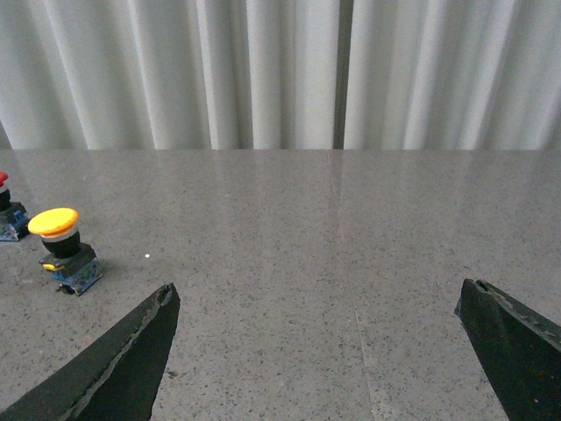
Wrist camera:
end effector lateral offset to the yellow button seen at [53, 223]:
left 7.9 inches
the yellow button seen at [53, 223] depth along approach from fingertips:
6.9 inches
